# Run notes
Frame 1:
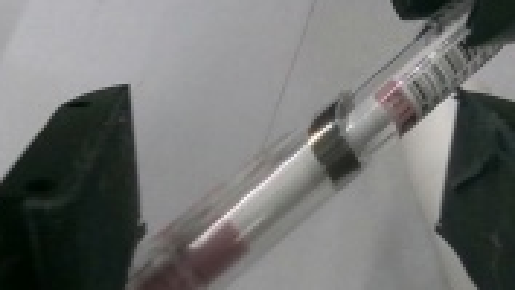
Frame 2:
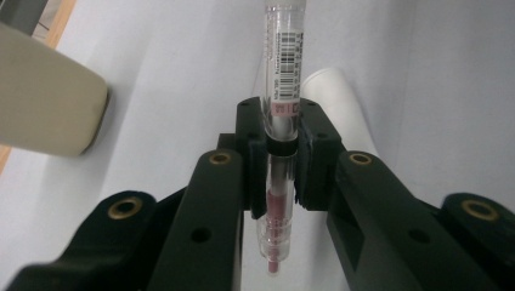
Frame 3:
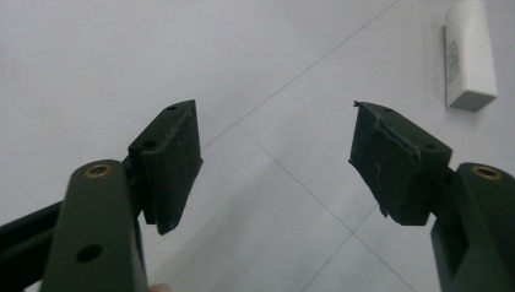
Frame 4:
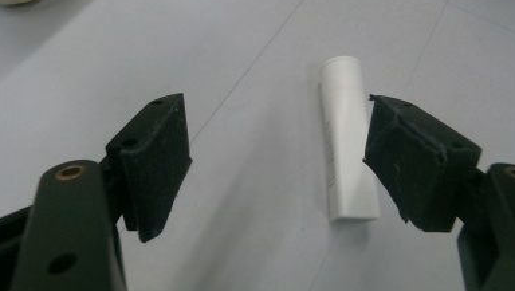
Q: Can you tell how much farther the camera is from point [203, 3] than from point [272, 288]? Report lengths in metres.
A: Roughly 0.068 meters
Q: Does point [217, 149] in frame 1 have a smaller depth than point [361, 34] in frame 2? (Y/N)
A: N
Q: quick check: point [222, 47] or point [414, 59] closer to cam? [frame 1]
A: Point [414, 59]
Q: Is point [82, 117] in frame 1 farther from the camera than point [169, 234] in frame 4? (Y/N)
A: N
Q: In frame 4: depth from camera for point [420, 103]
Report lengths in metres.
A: Roughly 0.181 meters
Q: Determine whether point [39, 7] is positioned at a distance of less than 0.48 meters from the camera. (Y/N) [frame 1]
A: Y
